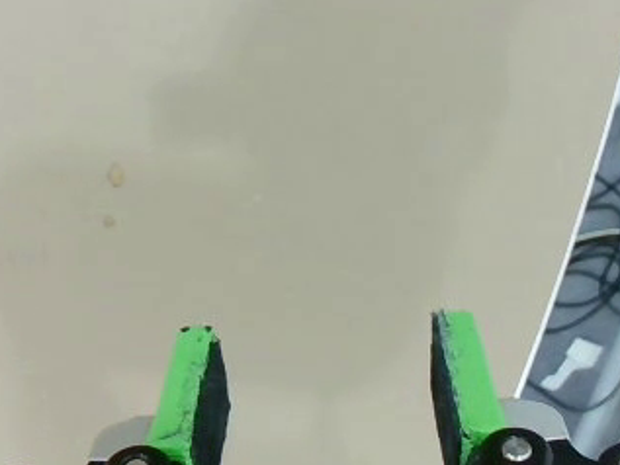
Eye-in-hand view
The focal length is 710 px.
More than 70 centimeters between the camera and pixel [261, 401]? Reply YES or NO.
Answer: NO
